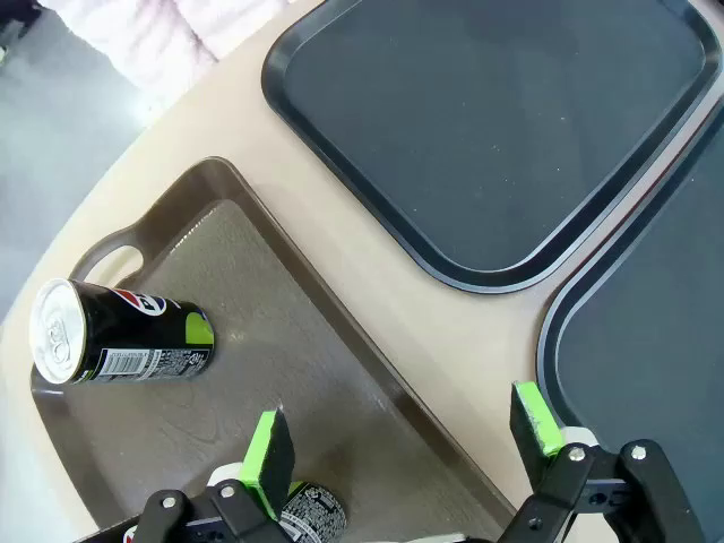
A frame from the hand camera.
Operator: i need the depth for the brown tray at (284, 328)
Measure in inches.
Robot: 10.0 inches.
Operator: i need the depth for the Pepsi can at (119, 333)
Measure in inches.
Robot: 6.8 inches.
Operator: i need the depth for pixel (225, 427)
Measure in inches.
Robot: 10.1 inches.
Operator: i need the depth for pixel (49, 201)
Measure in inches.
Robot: 45.8 inches.
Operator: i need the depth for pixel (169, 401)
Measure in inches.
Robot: 10.5 inches.
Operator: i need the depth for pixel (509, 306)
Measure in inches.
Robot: 9.3 inches.
